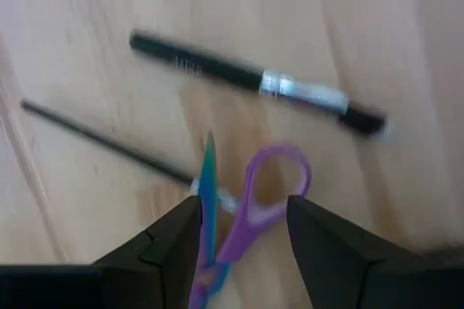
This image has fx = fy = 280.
If the thin dark-handled paintbrush at (106, 141) drifted to the left in the image, would it gain clearance from the silver ferrule at (303, 92)? Return JSON.
Answer:
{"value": "yes"}
Numbering the items starting from the image's right edge, which gets number 1, the silver ferrule at (303, 92) or the thin dark-handled paintbrush at (106, 141)? Return JSON.
Answer:
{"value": "the silver ferrule"}
